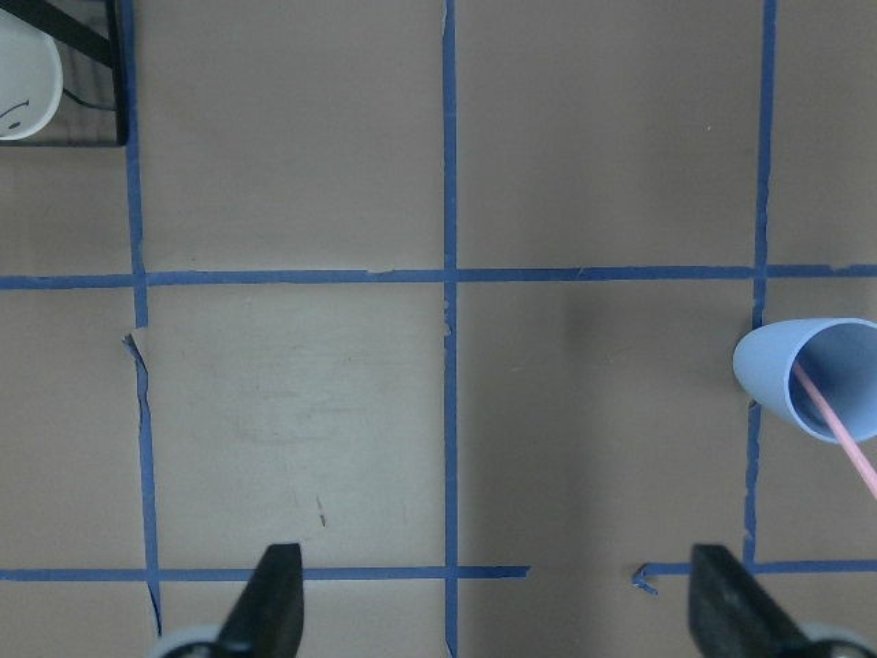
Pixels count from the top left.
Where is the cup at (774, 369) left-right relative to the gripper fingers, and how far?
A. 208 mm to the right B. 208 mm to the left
A. 208 mm to the right
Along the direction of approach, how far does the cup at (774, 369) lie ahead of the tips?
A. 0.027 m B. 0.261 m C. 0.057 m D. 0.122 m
B. 0.261 m
